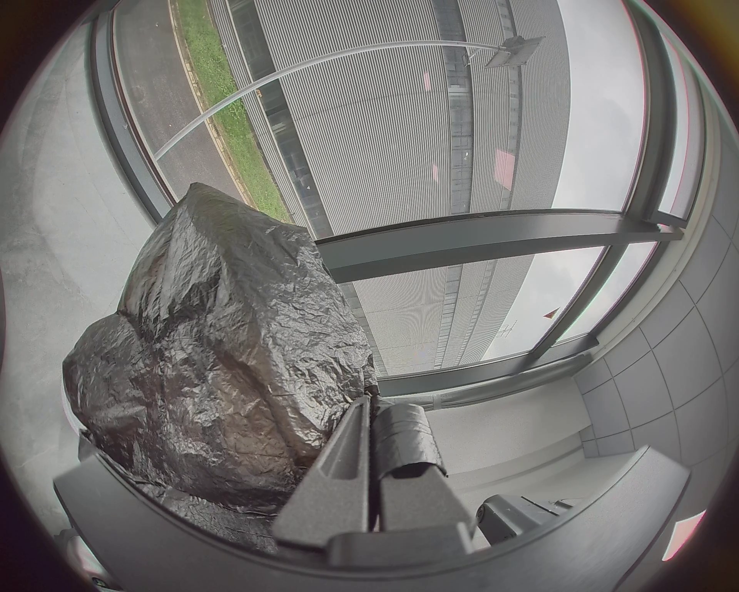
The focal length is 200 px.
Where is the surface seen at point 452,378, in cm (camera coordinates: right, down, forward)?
(75.6, 73.2, 164.6)

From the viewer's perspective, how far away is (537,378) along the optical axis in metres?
1.490

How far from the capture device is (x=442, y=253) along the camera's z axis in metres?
0.544

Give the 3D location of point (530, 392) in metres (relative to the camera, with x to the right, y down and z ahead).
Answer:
(1.638, 0.968, 1.559)

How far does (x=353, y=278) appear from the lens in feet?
1.994

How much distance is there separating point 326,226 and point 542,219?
79.0 cm

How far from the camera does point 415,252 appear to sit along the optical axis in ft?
1.809

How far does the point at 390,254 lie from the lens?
0.565 meters

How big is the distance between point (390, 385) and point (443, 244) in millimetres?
1549

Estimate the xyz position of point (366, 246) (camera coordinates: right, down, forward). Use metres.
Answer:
(-0.007, -0.157, 0.613)

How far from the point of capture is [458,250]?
53.6cm

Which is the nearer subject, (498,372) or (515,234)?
(515,234)

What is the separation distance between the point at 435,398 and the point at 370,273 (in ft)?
5.652

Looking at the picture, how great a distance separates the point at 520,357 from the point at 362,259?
1.828 m

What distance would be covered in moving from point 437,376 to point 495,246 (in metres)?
1.473

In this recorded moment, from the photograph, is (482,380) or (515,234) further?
(482,380)

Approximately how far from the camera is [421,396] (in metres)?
1.775

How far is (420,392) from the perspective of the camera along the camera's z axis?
170.4 cm

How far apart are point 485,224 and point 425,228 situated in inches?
7.93

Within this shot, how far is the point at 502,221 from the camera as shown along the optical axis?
56.7 cm
